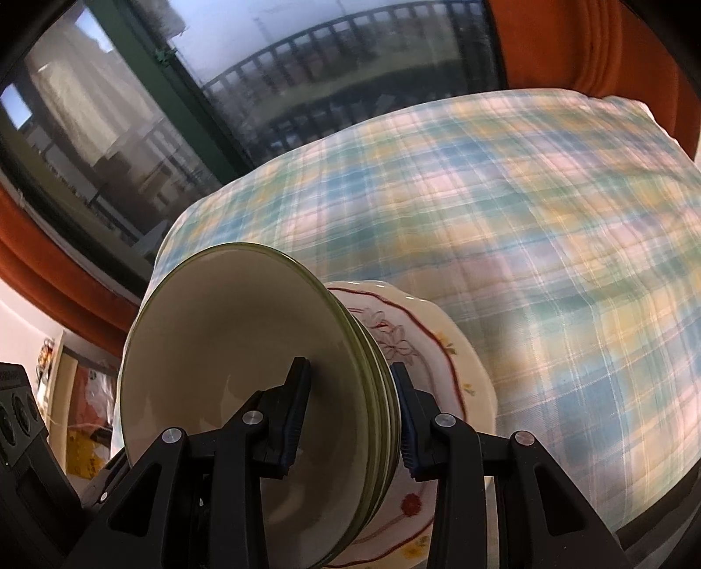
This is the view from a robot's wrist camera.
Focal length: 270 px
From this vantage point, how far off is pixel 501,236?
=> roughly 20.9 centimeters
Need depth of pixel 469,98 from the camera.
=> roughly 33.8 centimeters
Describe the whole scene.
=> A black gripper holds a stack of pale, green-rimmed dishes over tableware decorated with flowers and a red line. The table is covered with a pastel checked cloth. Behind it are dark-framed windows with a railing visible outside and orange-red fabric hanging on both sides.
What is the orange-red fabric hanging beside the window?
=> A curtain
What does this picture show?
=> A black gripper is holding a stack of cream dishes with green rims above flower-patterned tableware on a cloth-covered table.
